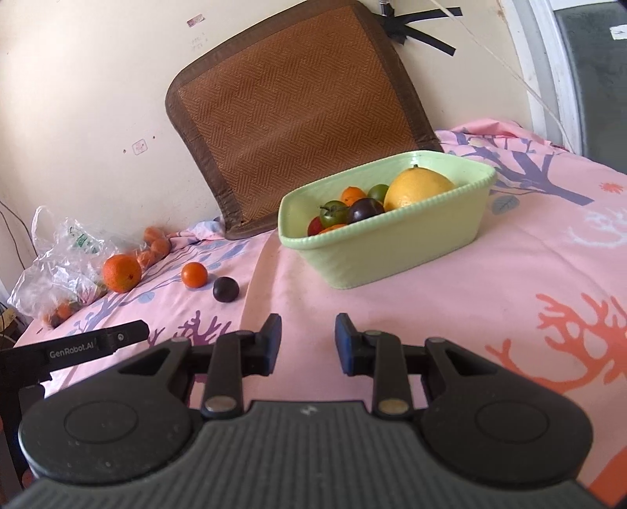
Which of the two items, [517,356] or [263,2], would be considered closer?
[517,356]

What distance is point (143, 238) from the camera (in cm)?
52.6

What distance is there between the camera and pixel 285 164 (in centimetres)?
47.1

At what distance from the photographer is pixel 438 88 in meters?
0.41

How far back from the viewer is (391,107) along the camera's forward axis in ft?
1.34

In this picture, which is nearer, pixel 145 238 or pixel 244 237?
pixel 244 237

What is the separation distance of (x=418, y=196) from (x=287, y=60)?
0.34 meters

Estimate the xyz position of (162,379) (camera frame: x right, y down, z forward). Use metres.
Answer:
(-0.036, 0.032, 0.062)

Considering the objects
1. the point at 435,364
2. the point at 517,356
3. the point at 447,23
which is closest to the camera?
the point at 435,364

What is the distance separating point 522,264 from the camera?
0.521ft

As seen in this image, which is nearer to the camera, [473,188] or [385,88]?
[473,188]

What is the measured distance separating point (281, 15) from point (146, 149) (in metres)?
0.35

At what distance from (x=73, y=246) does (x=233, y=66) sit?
461 millimetres

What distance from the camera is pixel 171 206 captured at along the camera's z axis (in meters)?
0.53

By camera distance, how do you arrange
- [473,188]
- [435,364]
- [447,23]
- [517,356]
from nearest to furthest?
[435,364] < [517,356] < [473,188] < [447,23]

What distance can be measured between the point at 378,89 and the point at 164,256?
483mm

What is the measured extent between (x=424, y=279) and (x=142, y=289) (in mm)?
376

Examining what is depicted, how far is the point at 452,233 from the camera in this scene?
19.1 centimetres

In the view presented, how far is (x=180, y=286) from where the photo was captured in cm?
33.9

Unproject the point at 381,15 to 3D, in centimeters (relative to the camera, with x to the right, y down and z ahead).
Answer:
(12.4, -38.6, 35.2)

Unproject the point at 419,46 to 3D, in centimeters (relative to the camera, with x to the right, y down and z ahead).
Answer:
(19.2, -34.7, 37.9)

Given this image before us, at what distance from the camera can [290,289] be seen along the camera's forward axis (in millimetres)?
239

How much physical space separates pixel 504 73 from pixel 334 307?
54.4 cm
